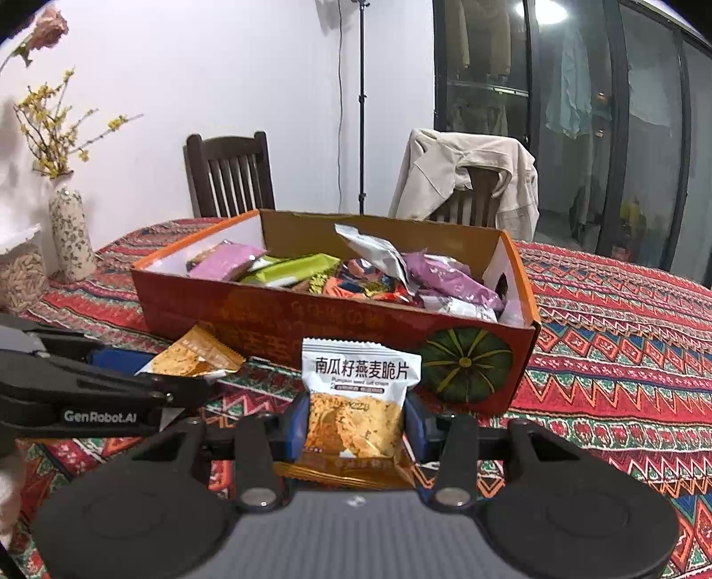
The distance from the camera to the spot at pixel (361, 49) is 52 inches.
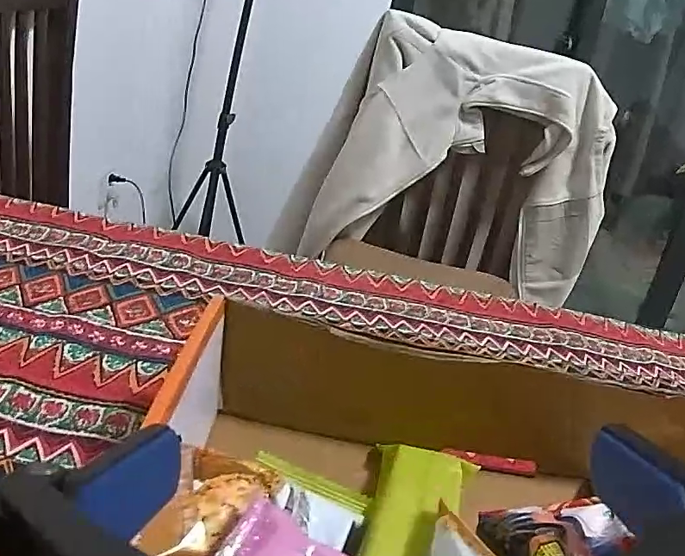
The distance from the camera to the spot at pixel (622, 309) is 86 inches.
